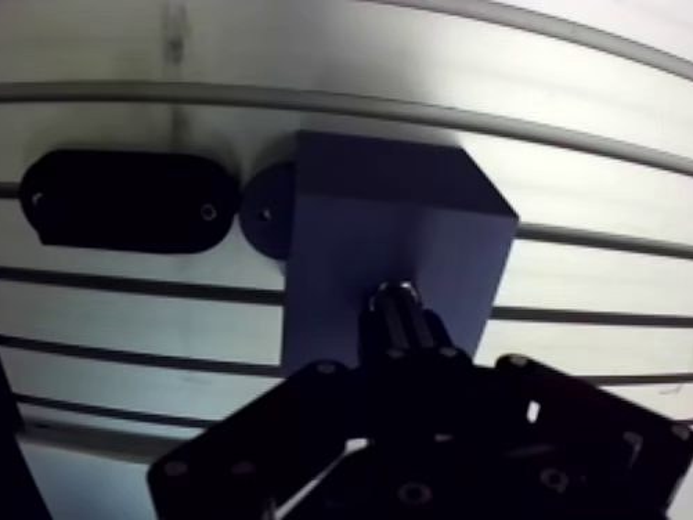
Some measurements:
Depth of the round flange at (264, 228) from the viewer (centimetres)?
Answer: 23.2 centimeters.
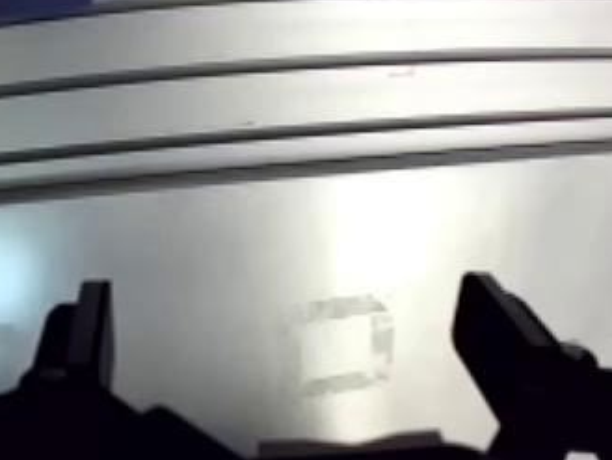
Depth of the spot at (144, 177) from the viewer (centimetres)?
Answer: 50.0 centimeters.
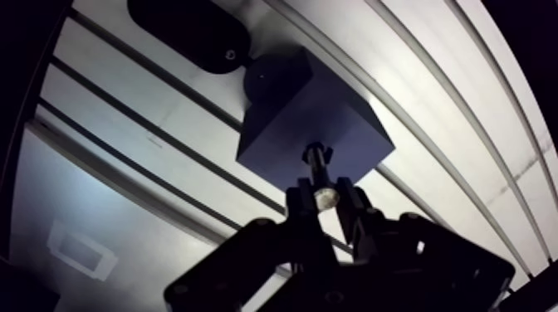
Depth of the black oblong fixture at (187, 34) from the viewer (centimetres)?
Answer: 21.2 centimeters.
